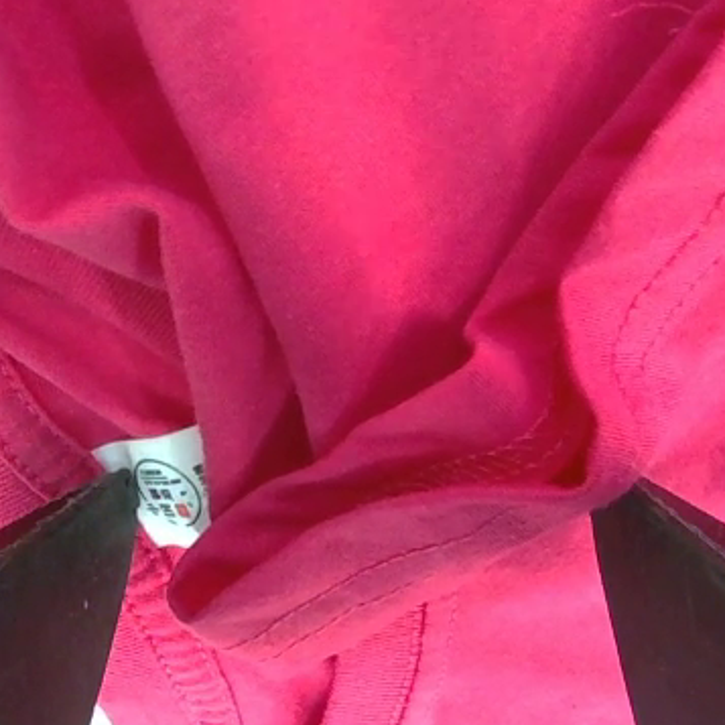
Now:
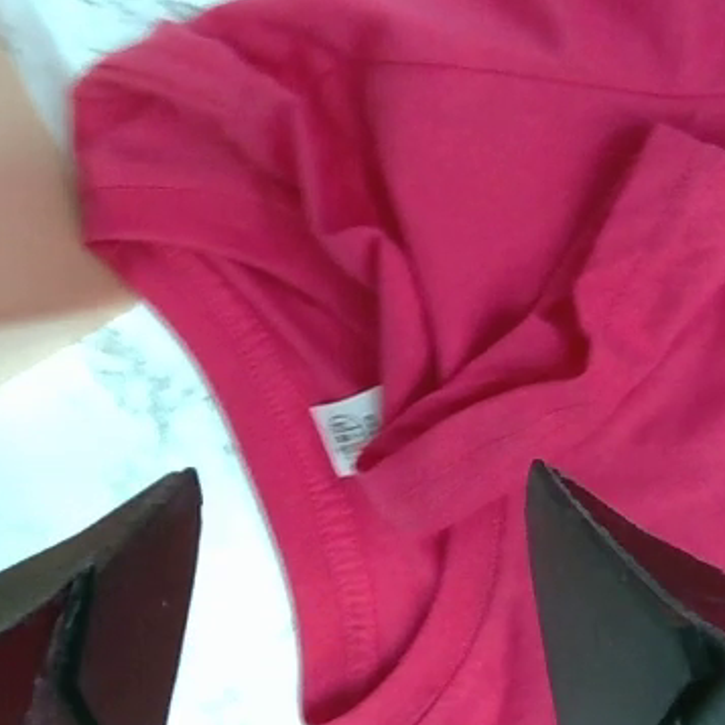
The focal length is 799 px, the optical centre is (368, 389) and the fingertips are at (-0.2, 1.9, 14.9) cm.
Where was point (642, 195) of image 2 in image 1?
out of view
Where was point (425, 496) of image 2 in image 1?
[297, 630]
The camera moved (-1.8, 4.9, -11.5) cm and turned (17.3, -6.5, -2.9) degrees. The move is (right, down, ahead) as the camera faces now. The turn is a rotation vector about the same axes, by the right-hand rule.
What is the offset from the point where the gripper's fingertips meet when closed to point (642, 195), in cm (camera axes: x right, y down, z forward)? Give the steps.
In image 1: out of view, so can't triangulate
Depth ≈ 21.2 cm
Right of the camera = (x - centre x) × depth / focal length = (642 - 368) × 21.2 / 799 = 7.3 cm
Down from the camera = (y - centre y) × depth / focal length = (195 - 389) × 21.2 / 799 = -5.1 cm
Offset = (right, down, depth) - fingertips = (7.3, -5.1, 21.2) - (-0.2, 1.9, 14.9) = (7.5, -7.0, 6.3) cm
Between the fingers? no
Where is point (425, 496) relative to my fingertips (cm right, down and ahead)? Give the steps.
In image 1: (297, 630)
Lens distortion: small
Corrected for the turn = (297, 630) rotated by (-17.3, 6.5, 2.9) degrees = (364, 925)
Shift in y = 925 - 496 = 429 px
Pixels from centre = 925 - 389 = 536 px
Depth = (focal length × move down - pixels from centre × move ahead) / shift = (799 × 4.9 - 536 × (-11.5)) / 429 = (3915.1 - (-6164)) / 429 = 10079.1 / 429 = 23.5 cm
Right of the camera = (x - centre x) × depth / focal length = (425 - 368) × 23.5 / 799 = 1.7 cm
Down from the camera = (y - centre y) × depth / focal length = (496 - 389) × 23.5 / 799 = 3.1 cm
Offset = (right, down, depth) - fingertips = (1.7, 3.1, 23.5) - (-0.2, 1.9, 14.9) = (1.9, 1.2, 8.6) cm
Between the fingers? no
